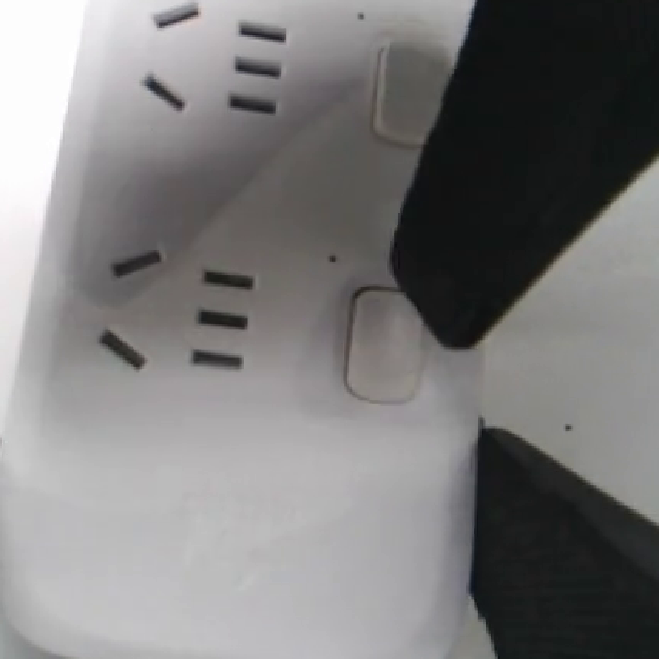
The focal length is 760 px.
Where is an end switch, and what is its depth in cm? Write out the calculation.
Location: (385, 348)
Edges: (380, 402), (392, 287)
Size in pixels = √((392 − 380)² + (402 − 287)²) = 116 px
Actual size ≈ 1.7 cm
Distance from the camera = focal length × actual size ÷ size in pixels = 760 × 1.7 ÷ 116 = 11.1 cm
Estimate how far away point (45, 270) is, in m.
0.109
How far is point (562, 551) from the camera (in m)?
0.092
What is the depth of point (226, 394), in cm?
10.6
